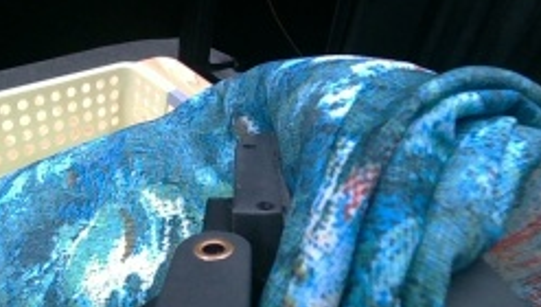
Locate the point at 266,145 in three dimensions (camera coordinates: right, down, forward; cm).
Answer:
(-0.1, -0.2, 11.0)

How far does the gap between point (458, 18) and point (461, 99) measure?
2217 mm

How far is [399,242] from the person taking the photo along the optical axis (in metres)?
0.07

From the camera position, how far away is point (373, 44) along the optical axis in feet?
6.09

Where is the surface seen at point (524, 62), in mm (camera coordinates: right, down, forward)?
(1022, -368, 1944)

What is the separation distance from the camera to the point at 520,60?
1954mm

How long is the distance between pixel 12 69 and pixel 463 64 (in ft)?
5.95

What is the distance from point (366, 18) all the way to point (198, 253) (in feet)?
5.63

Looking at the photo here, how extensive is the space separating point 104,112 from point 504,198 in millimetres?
451

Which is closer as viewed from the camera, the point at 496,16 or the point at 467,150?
the point at 467,150

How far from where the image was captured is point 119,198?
0.445ft

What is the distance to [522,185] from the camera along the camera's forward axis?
7.3 centimetres

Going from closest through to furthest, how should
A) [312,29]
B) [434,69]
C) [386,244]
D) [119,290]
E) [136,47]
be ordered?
1. [386,244]
2. [119,290]
3. [312,29]
4. [136,47]
5. [434,69]

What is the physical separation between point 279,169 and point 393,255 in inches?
1.42

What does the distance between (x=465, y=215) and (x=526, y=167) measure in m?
0.01

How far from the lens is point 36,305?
111 millimetres

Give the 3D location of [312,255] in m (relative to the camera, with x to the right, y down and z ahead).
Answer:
(0.006, 0.014, 0.066)

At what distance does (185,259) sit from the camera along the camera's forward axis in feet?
0.23

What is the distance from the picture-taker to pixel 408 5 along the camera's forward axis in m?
1.91

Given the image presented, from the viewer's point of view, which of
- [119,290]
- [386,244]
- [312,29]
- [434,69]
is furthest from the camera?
[434,69]

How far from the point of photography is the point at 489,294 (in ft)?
0.21

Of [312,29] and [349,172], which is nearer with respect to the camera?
[349,172]

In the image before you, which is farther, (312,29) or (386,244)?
(312,29)
